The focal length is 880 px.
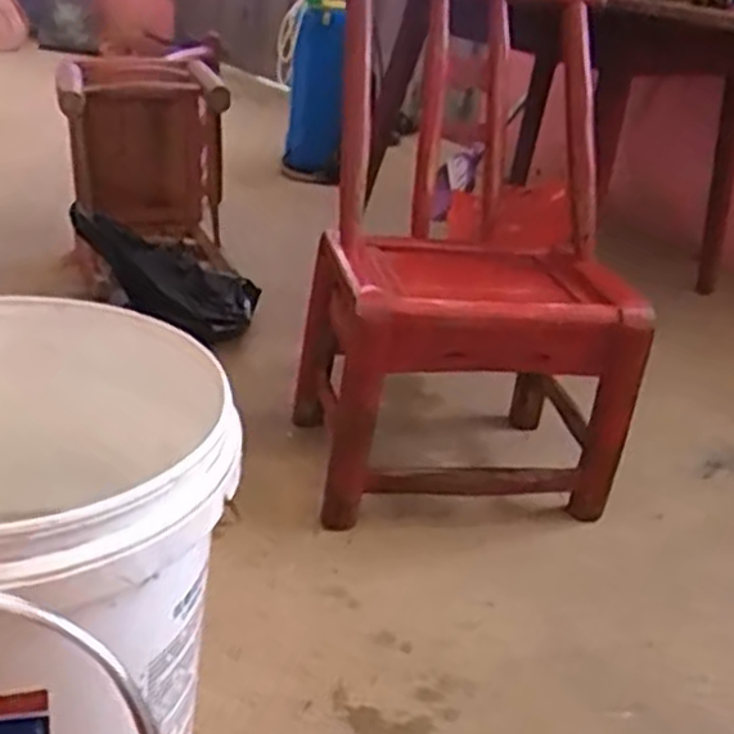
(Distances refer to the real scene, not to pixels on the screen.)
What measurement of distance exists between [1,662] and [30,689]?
0.03 meters

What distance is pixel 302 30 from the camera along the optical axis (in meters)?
2.39

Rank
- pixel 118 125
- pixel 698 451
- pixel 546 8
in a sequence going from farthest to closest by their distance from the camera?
pixel 118 125 → pixel 698 451 → pixel 546 8

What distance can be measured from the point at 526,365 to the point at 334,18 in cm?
143.4

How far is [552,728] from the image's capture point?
85.7 cm

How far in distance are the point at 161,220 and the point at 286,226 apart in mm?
481

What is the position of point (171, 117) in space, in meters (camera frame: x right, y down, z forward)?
(-0.389, -0.497, 1.755)

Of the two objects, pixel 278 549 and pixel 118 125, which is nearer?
pixel 278 549

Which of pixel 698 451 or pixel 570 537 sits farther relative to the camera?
pixel 698 451

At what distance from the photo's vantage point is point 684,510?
123.9cm

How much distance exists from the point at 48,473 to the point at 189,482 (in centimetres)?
26.5

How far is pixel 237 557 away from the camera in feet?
3.34

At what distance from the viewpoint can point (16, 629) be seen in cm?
50.1

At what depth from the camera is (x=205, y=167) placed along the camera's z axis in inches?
72.83

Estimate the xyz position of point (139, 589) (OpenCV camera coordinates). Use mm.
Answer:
(-137, 134, 538)

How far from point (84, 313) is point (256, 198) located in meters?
1.60

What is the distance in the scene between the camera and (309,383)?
1.26m

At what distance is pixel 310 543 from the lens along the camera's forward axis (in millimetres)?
1063

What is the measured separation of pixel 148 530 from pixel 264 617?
460mm

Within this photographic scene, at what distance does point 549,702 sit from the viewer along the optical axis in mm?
892

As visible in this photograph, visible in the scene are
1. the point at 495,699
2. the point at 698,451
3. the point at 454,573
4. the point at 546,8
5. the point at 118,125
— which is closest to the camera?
the point at 495,699

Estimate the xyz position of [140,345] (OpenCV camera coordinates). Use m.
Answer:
(-0.184, -0.018, 0.724)

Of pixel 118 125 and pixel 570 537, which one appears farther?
pixel 118 125
